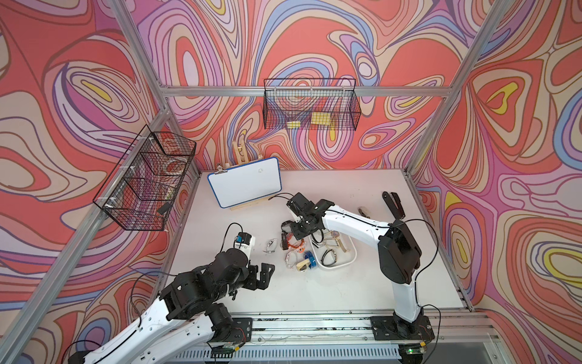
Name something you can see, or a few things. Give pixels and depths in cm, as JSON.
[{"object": "white pink kids watch", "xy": [290, 258], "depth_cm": 90.5}, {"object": "dark brown leather watch", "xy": [284, 241], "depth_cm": 90.6}, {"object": "blue framed whiteboard", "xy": [244, 183], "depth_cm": 91.2}]
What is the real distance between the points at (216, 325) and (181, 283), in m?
0.25
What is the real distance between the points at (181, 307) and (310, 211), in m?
0.40
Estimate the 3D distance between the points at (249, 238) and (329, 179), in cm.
74.9
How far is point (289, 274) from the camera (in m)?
0.88
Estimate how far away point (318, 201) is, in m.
0.69
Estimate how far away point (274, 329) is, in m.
0.77
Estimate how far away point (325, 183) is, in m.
1.26
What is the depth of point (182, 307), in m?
0.44
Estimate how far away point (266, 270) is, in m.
0.60
